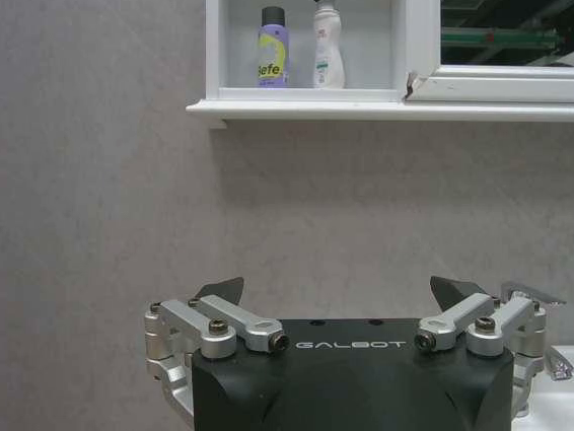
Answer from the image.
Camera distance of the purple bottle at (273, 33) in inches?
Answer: 22.1 inches.
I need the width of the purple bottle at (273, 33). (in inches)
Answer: 1.7 inches.
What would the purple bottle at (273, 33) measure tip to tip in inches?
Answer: 4.5 inches.
